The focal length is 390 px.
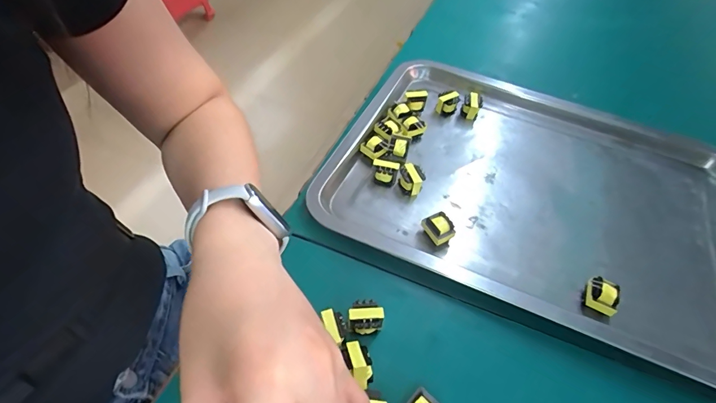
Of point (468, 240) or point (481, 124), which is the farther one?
point (481, 124)

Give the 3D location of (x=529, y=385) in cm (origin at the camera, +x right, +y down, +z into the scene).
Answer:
(12.9, 13.8, 29.2)

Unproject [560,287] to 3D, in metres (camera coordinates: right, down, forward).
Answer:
(0.162, 0.069, 0.311)

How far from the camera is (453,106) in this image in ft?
1.42

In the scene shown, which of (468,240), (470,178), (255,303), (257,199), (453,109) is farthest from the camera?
(453,109)

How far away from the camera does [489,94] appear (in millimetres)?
457

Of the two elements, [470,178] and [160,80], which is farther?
[470,178]

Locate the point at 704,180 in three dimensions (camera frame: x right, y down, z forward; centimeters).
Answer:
(34.5, -2.1, 38.6)

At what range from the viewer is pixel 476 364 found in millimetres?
299

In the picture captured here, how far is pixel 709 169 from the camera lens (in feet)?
1.29

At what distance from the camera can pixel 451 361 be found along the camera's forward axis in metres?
0.30

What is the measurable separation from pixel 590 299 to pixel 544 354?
0.175 ft

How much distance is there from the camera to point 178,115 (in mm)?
314

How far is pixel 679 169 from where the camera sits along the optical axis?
400 mm

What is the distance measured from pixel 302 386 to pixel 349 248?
0.551 ft

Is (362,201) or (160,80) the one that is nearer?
(160,80)

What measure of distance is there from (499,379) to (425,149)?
22.7 cm

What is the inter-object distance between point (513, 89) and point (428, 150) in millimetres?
142

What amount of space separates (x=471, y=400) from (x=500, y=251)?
12.1cm

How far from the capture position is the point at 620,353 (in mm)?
268

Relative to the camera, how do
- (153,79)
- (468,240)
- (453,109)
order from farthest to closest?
(453,109)
(468,240)
(153,79)

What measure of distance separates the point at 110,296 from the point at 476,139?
37.7 cm

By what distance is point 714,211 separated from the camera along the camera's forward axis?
0.36 m
